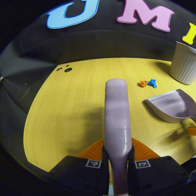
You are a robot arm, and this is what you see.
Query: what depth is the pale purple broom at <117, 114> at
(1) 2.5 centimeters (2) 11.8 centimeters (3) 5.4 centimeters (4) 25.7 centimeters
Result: 2
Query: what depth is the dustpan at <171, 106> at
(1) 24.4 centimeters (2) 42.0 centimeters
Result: 1
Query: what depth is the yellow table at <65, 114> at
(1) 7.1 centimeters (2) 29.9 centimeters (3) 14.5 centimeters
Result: 2
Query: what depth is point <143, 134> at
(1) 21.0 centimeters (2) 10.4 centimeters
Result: 1
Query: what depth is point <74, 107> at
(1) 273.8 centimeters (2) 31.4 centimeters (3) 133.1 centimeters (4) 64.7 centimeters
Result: 2
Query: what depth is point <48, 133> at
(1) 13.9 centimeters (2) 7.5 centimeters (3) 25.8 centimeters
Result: 3
